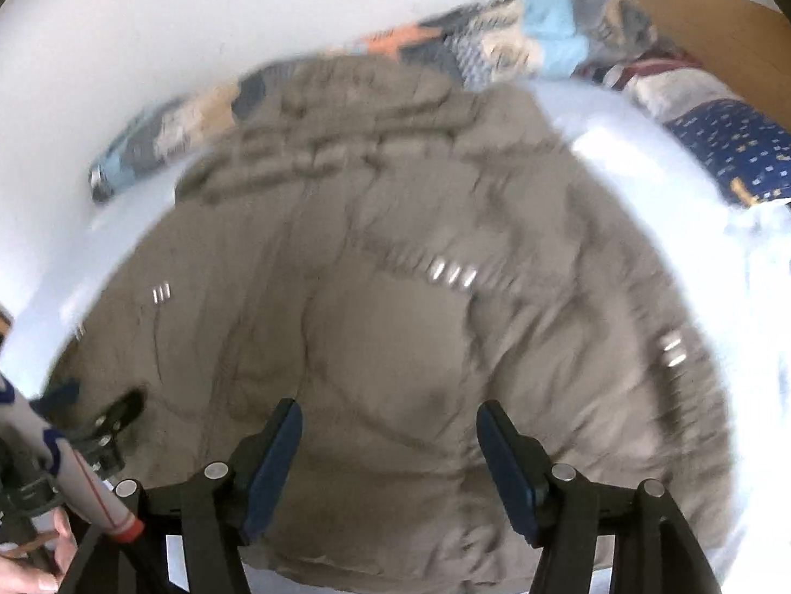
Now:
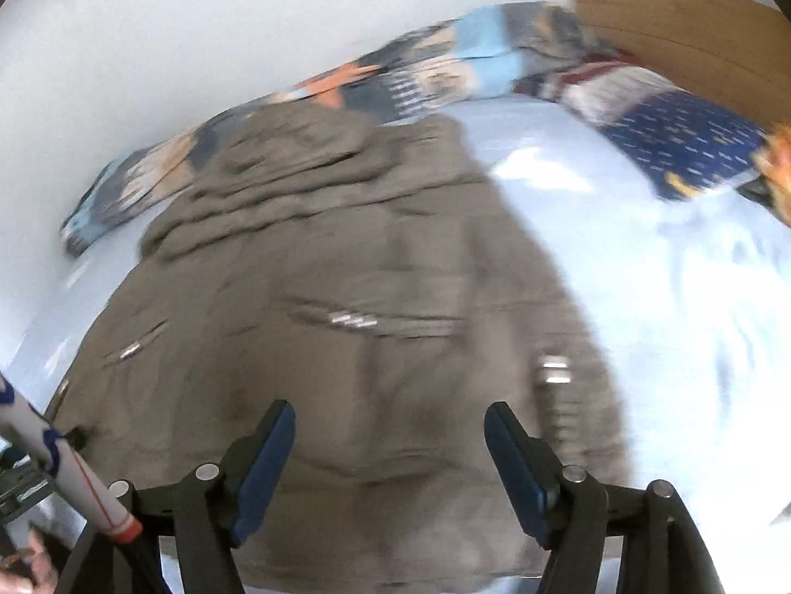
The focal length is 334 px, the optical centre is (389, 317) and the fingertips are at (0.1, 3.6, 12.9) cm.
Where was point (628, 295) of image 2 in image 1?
[709, 290]
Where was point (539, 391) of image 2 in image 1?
[663, 371]
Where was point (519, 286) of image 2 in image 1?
[627, 261]
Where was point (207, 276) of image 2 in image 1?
[262, 218]
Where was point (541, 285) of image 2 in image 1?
[649, 263]
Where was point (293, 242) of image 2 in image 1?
[367, 188]
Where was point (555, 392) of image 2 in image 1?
[676, 373]
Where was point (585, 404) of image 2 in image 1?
[701, 389]
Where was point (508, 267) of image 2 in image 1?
[615, 239]
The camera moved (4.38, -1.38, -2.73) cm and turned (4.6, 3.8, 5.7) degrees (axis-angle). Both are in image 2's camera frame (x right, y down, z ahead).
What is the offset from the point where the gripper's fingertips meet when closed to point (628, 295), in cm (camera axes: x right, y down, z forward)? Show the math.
Same point in image 1: (709, 290)
Lens distortion: too large to triangulate
Depth by eye ~ 21.1 cm
Right of the camera ~ 18.6 cm
Down from the camera ~ -1.7 cm
From the fingertips = (right, down, depth) - fingertips = (18.6, -1.7, 21.1) - (0.1, 3.6, 12.9) = (18.5, -5.3, 8.2) cm
Is that point where the fingertips would close? no
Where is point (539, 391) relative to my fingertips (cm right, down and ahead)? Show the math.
Same point in image 1: (663, 371)
Lens distortion: too large to triangulate
Depth by eye ~ 14.8 cm
Right of the camera ~ 7.3 cm
Down from the camera ~ 3.6 cm
From the fingertips = (right, down, depth) - fingertips = (7.3, 3.6, 14.8) - (0.1, 3.6, 12.9) = (7.2, 0.0, 1.9) cm
Is that point where the fingertips would close? no
